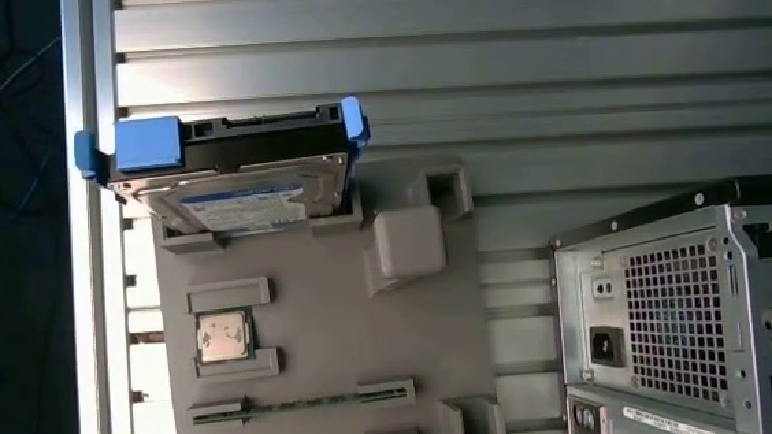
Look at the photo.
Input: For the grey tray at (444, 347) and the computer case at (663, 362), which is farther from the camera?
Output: The grey tray
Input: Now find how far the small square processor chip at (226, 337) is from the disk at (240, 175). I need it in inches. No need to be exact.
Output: 6 in
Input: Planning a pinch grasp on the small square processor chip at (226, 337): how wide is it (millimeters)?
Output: 33 mm
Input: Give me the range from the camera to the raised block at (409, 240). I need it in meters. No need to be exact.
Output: 0.23 m
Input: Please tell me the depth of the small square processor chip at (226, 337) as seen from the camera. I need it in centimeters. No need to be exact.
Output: 35 cm
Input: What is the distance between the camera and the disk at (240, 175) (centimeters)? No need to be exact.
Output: 23 cm
